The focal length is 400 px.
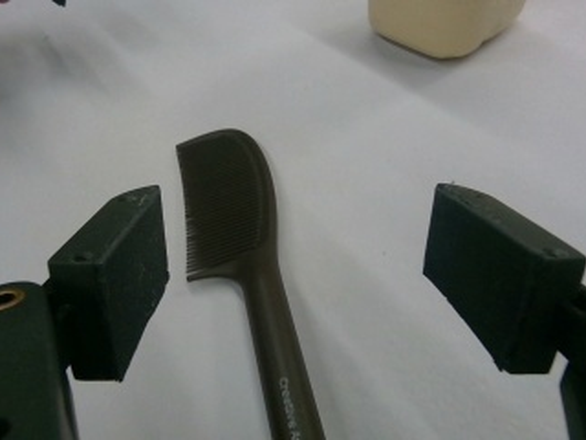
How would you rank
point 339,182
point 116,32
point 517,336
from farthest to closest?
1. point 116,32
2. point 339,182
3. point 517,336

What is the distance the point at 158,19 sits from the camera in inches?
14.26

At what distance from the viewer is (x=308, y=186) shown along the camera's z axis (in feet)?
0.729

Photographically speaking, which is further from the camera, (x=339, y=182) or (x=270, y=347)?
(x=339, y=182)

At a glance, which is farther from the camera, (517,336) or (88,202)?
(88,202)

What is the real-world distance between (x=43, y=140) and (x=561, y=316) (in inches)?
12.53

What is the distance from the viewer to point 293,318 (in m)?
0.179

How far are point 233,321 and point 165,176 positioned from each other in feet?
0.352

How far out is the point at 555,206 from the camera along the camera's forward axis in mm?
196

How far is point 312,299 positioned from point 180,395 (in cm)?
7.0

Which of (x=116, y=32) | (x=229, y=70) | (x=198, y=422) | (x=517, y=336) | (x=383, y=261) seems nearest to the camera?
(x=517, y=336)

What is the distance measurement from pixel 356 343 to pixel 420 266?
47 millimetres

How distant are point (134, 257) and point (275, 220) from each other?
0.129m

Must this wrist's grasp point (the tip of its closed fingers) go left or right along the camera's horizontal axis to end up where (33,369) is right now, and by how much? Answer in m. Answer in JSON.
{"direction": "left", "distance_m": 0.037}

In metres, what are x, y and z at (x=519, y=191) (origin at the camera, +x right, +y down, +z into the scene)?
(0.112, -0.014, 0.204)

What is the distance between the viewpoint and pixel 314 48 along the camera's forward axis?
0.983 ft

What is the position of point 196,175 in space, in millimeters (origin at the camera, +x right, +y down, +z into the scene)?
(-57, -26, 231)

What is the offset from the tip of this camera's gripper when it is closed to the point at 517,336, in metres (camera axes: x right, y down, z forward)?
(0.041, 0.016, -0.035)

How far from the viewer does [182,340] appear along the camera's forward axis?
178 mm

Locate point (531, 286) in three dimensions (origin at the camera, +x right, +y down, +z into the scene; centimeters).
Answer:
(4.3, 1.2, 7.4)

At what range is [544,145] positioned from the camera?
219 millimetres

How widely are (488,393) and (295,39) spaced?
269mm

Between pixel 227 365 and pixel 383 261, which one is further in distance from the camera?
pixel 383 261

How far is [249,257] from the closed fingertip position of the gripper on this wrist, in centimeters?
7.8

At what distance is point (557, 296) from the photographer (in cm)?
7.4

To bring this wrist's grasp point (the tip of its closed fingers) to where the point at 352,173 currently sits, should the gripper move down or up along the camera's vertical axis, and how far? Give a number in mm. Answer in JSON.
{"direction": "up", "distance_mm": 32}

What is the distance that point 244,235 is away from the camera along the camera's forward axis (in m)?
0.197
